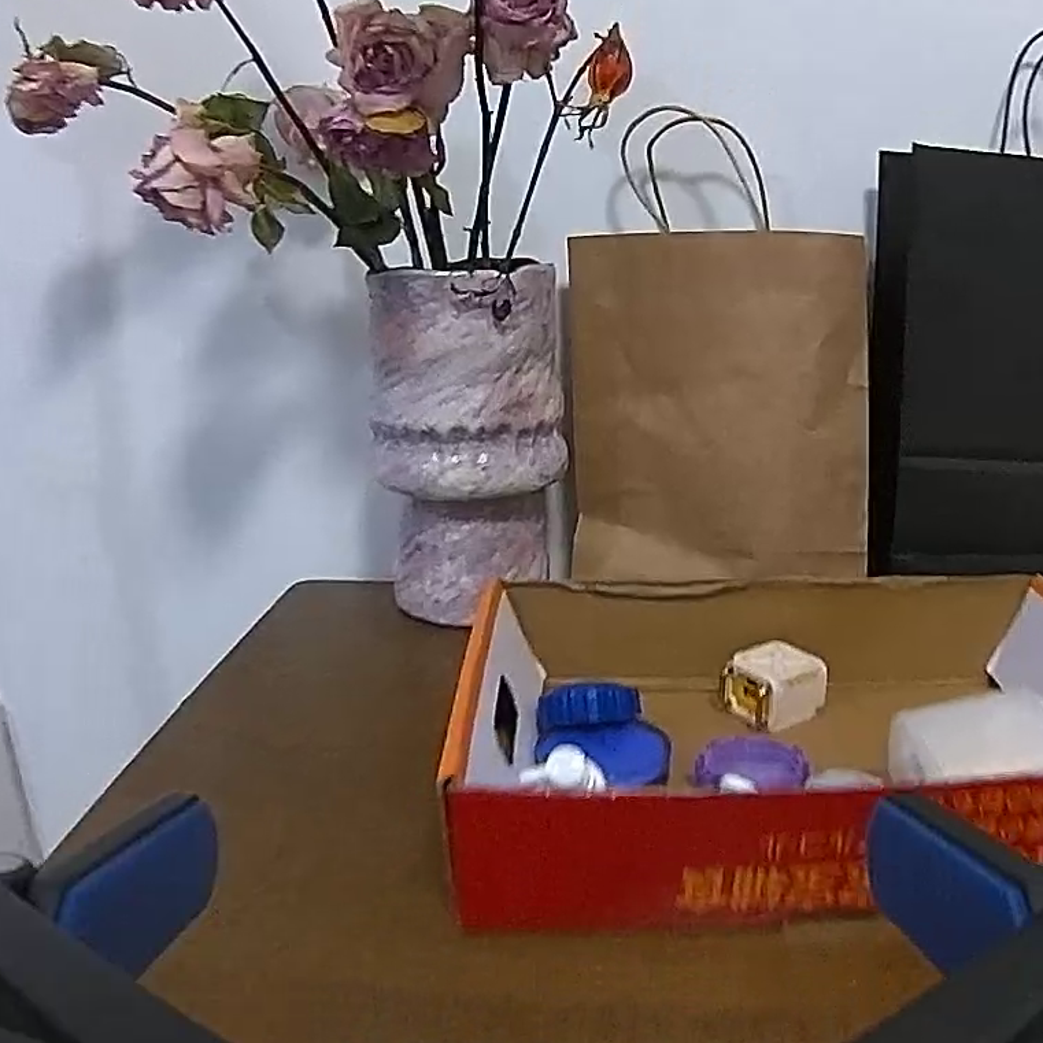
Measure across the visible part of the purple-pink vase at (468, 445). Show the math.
Real size ≈ 12.5 cm
Endpoints: (374, 449), (564, 441)
Size in the image = √((564 − 374)² + (449 − 441)²) = 190 px
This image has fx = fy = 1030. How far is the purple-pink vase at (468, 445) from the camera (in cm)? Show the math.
Distance = focal length × real size / size in the image = 1030 × 12.5 / 190 = 67.8 cm
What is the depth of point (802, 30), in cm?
64.3
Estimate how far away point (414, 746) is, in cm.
53.7
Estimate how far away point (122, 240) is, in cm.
74.8
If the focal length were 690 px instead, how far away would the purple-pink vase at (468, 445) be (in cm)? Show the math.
Distance = focal length × real size / size in the image = 690 × 12.5 / 190 = 45.4 cm
